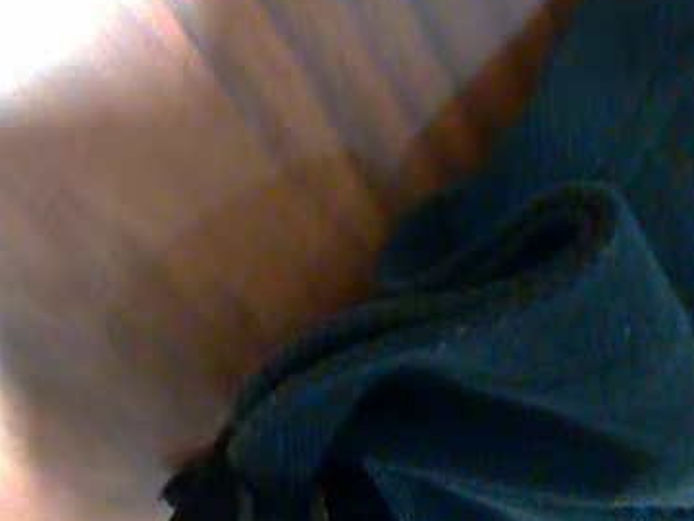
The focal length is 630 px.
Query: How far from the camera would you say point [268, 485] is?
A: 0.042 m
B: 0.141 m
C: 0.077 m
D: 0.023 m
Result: C
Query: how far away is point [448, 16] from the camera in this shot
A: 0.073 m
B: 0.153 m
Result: A
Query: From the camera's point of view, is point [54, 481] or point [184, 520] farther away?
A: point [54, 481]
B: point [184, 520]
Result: A
